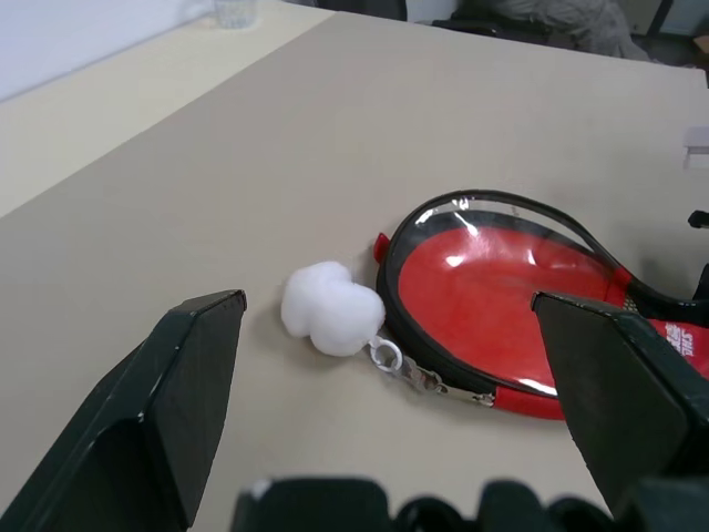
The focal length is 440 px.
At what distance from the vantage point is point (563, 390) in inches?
3.51

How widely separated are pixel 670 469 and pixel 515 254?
26.4cm

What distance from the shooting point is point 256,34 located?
2.244 ft

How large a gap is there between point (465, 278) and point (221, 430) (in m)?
0.235

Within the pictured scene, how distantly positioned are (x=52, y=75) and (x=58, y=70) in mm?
11

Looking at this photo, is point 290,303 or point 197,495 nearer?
point 197,495

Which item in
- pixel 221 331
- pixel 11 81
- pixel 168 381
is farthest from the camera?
pixel 11 81

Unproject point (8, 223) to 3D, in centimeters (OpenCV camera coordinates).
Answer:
(-27.7, -3.7, 34.5)

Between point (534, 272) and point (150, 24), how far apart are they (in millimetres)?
669

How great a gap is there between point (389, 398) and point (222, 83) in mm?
470

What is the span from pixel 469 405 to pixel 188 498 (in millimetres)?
201

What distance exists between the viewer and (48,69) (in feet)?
1.788

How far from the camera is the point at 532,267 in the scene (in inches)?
12.04

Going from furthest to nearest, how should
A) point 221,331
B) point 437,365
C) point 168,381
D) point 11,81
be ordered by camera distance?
point 11,81, point 437,365, point 221,331, point 168,381

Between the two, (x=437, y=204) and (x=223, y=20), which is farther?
(x=223, y=20)

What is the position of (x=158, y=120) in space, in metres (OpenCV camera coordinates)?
(-0.213, -0.163, 0.473)

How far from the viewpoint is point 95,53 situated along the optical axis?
0.593 meters

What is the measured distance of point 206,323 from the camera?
0.077m

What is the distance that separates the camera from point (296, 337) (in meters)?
0.265

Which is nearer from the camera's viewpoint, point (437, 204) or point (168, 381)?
point (168, 381)

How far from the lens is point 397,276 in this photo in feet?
0.948

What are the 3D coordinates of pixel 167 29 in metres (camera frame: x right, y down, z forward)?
(-0.294, -0.379, 0.679)

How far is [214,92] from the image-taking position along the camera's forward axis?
1.726 ft
